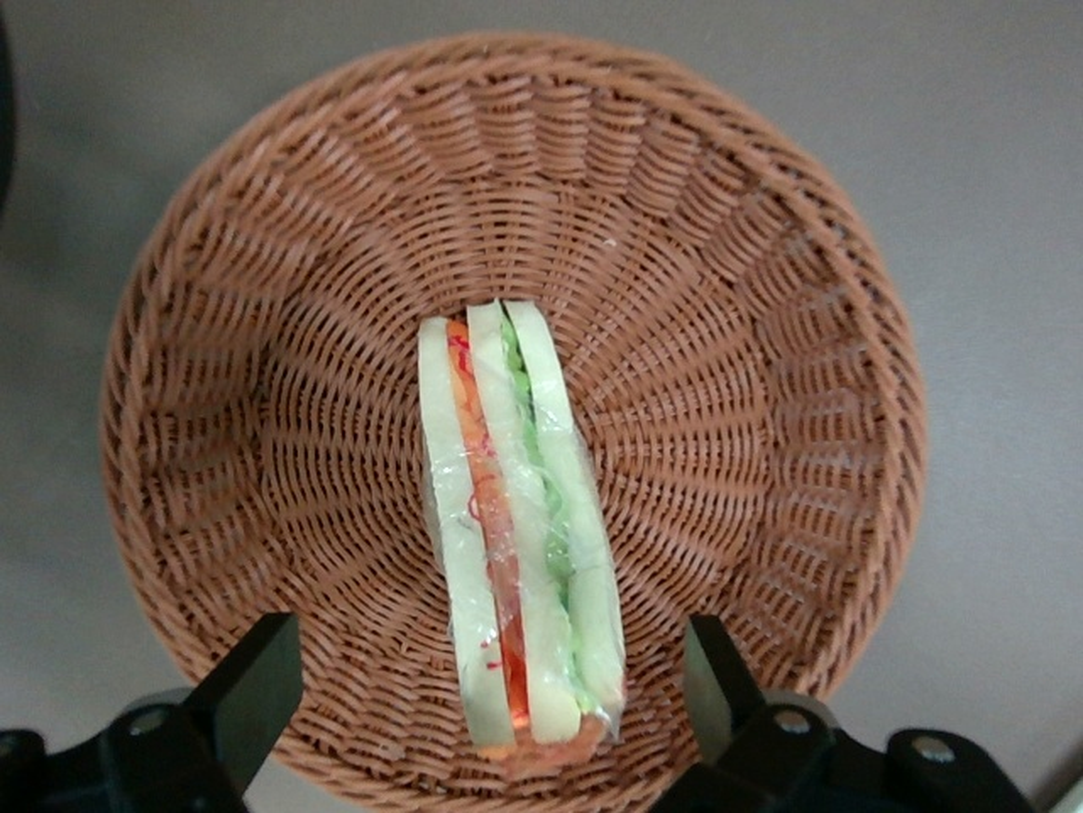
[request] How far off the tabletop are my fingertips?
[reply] The drop is 5.0 inches.
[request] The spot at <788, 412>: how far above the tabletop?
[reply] Its height is 0.8 inches.
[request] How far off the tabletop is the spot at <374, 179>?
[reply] It's 0.9 inches up.
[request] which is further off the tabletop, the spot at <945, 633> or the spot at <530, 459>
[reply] It's the spot at <530, 459>.
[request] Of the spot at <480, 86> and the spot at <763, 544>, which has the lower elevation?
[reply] It's the spot at <763, 544>.
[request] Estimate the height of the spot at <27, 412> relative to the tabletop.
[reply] It's 0.0 inches up.
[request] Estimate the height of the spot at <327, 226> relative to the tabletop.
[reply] It's 0.7 inches up.
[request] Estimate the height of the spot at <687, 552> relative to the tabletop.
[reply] Its height is 0.7 inches.
